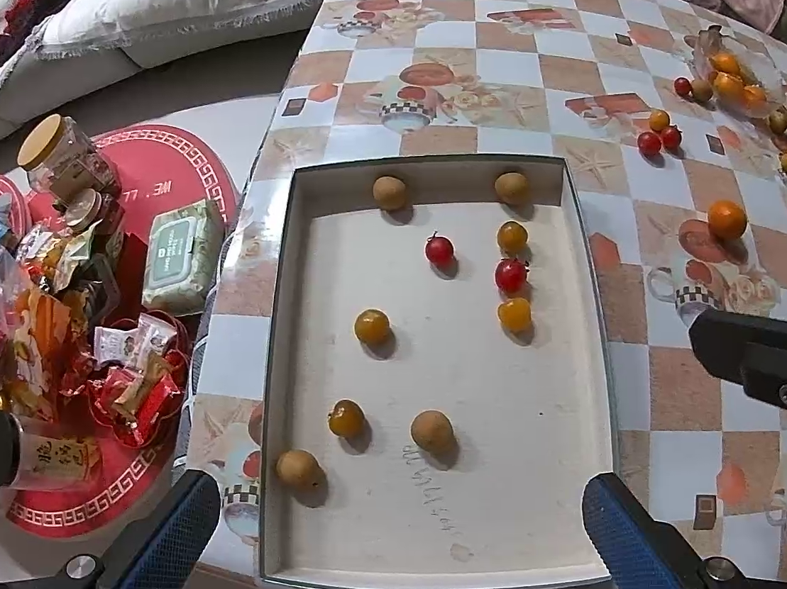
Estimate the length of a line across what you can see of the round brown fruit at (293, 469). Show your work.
Physical span ≈ 2.8 cm
Edges: (275, 469), (321, 469)
Span in pixels = 321 - 275 = 46 px
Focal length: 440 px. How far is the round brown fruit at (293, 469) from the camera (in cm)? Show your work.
Depth = focal length × physical span / span in pixels = 440 × 2.8 / 46 = 26.8 cm
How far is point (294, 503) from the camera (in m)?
0.266
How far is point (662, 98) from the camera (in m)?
0.342
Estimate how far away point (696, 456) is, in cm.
25.3
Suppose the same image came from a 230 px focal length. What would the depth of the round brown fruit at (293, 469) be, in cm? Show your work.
Depth = focal length × physical span / span in pixels = 230 × 2.8 / 46 = 14.0 cm
